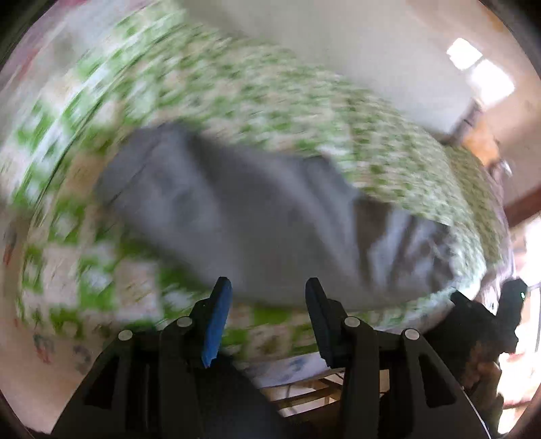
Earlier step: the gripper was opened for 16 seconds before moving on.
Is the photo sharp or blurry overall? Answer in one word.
Blurry
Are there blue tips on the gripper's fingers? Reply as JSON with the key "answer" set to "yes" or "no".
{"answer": "yes"}
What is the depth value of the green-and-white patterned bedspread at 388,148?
around 37.0 cm
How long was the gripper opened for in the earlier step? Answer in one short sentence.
The gripper was opened for 16 seconds.
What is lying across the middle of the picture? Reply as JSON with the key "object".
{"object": "grey pants"}
